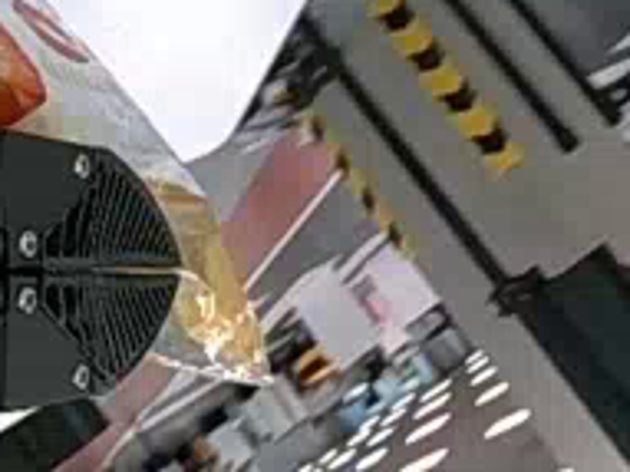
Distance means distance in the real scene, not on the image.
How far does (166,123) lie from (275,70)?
1907 mm

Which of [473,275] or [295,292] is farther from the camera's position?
[295,292]

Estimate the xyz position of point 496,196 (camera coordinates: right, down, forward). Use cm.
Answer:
(67.2, -14.6, 259.6)

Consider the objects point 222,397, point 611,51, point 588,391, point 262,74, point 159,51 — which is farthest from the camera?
point 222,397

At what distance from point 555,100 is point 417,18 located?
2.677ft

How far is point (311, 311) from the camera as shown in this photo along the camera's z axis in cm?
718.0

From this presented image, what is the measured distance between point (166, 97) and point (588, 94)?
7.389 ft

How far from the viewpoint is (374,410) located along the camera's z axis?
12.54 metres

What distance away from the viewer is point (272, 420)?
11133 mm

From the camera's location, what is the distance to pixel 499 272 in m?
1.71

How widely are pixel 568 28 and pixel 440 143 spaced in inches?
107.10

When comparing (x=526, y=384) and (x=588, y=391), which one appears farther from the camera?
(x=526, y=384)

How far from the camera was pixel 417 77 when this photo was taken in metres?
2.67

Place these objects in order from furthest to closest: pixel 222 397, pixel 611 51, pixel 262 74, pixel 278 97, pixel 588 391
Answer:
pixel 222 397 → pixel 611 51 → pixel 278 97 → pixel 588 391 → pixel 262 74

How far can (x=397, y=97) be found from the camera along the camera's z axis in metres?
2.75

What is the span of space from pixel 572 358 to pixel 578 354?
4.4 centimetres

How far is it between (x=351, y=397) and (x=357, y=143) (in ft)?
32.77

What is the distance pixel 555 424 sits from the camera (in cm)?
272.0

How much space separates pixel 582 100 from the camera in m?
3.05

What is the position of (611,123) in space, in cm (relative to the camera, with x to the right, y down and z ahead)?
(112.7, -42.7, 262.7)

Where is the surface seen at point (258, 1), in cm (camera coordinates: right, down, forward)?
(-4.9, -21.5, 67.8)

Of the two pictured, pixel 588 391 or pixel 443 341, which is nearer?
pixel 588 391

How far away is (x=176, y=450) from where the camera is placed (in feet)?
38.09
